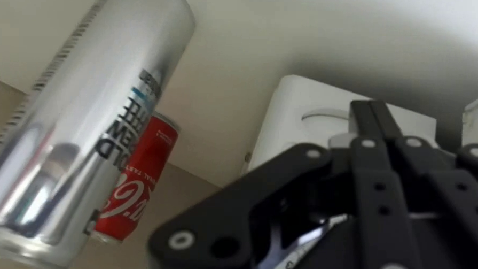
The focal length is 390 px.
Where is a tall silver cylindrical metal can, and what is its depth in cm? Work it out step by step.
Pixel: (86, 118)
Edge pixels: (30, 92), (128, 156)
Size in pixels = √((128 − 30)² + (156 − 92)²) = 117 px
True size ≈ 5.3 cm
Depth = focal length × true size ÷ size in pixels = 390 × 5.3 ÷ 117 = 17.7 cm
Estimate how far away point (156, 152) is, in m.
0.37
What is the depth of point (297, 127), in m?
0.22
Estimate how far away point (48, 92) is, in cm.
18.2
